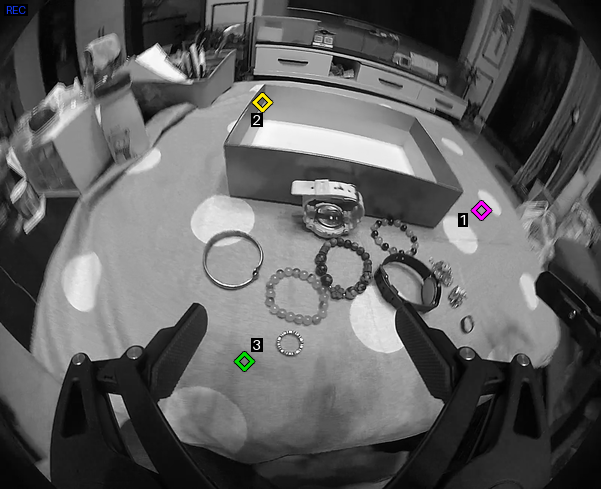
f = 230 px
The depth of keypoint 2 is 333 millimetres.
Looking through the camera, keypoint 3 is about 164 millimetres away.
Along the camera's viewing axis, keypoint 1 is 336 millimetres out.
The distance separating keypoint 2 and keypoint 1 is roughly 442 millimetres.
